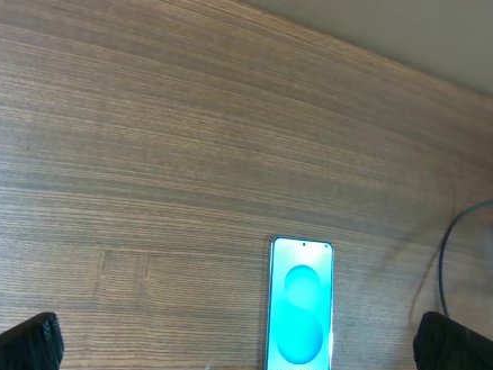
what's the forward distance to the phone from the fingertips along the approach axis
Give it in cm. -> The approach depth from the fingertips to the phone is about 19.3 centimetres.
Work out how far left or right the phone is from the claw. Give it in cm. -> Measured left/right from the fingertips, the phone sits 5.7 centimetres right.
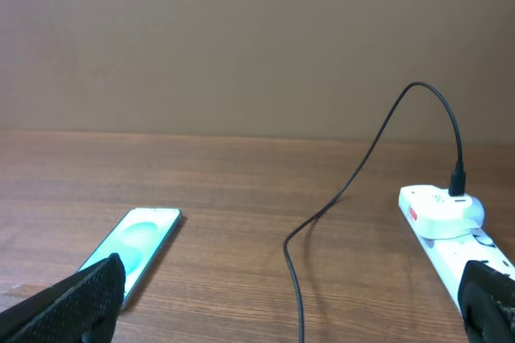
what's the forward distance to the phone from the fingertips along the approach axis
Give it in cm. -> The approach depth from the fingertips to the phone is about 23.6 centimetres.
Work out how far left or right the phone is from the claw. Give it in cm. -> Measured left/right from the fingertips, the phone sits 17.4 centimetres left.
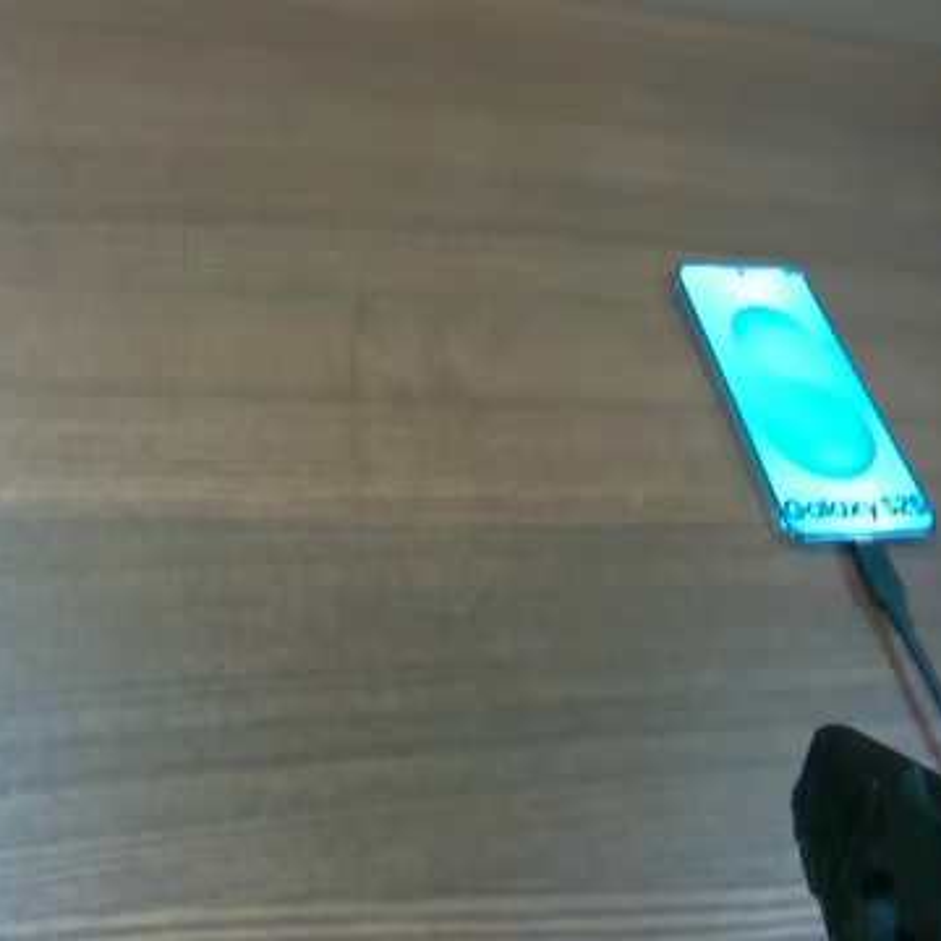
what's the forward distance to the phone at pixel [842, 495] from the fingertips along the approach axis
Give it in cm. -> The approach depth from the fingertips to the phone is about 22.7 centimetres.
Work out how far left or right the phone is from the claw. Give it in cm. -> Measured left/right from the fingertips, the phone sits 17.9 centimetres right.
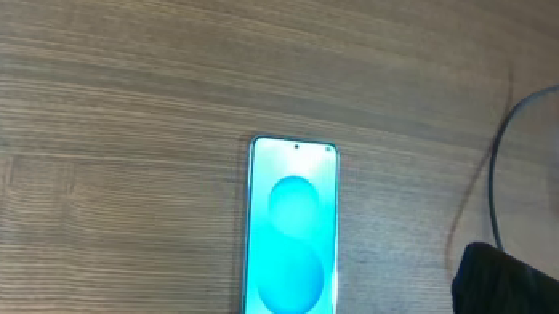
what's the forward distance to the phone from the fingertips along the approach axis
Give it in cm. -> The approach depth from the fingertips to the phone is about 19.1 centimetres.
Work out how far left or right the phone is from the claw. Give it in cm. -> Measured left/right from the fingertips, the phone sits 5.7 centimetres right.
